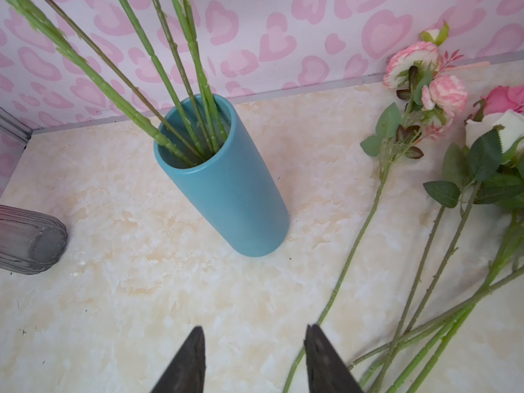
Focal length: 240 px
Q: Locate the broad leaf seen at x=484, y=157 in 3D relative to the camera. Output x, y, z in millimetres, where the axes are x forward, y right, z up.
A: (281, 273, 49)
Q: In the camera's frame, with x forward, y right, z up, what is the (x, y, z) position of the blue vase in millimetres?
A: (194, -18, 10)
